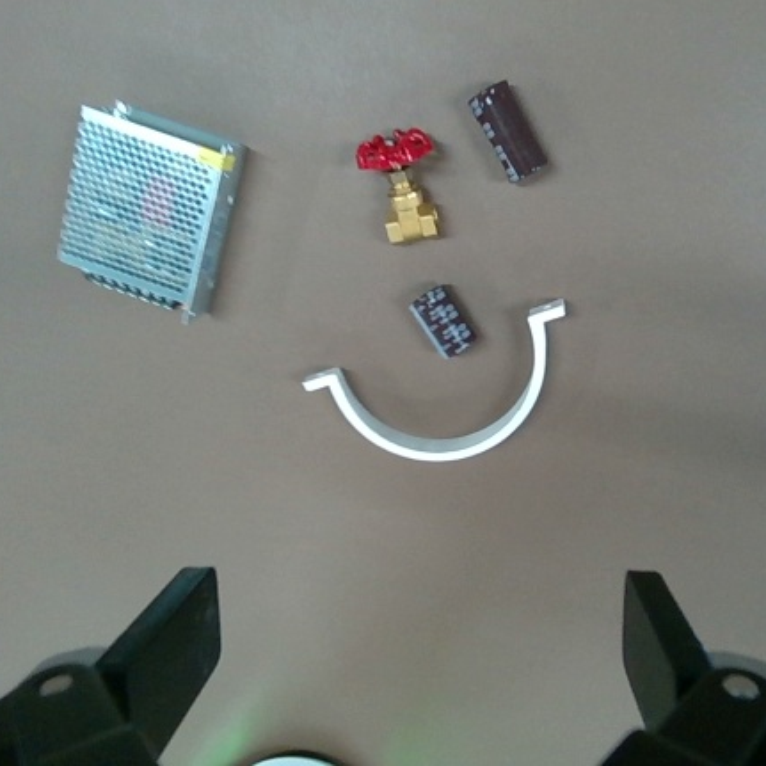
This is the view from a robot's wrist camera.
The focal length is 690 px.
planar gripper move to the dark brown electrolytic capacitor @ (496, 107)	1 inch right; 8 inches up
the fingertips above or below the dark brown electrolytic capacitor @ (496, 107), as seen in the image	below
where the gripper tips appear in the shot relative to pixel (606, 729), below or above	above
